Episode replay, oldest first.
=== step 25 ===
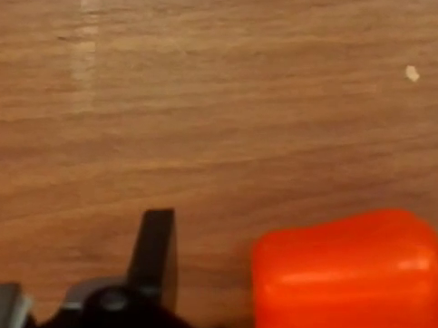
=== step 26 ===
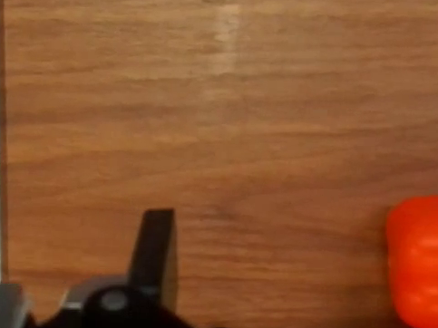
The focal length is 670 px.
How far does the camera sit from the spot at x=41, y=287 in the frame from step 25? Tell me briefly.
Roughly 221 mm.
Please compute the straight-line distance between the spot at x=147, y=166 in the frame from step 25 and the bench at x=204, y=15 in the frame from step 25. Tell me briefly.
Around 54 mm, point to point.
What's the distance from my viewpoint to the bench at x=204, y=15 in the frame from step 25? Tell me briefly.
Looks like 222 mm.
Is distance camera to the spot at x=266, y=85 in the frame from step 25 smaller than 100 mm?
no
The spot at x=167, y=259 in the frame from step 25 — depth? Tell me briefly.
Depth: 132 mm.
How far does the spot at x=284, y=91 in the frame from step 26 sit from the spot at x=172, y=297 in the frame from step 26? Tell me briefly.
Best guess: 102 mm.
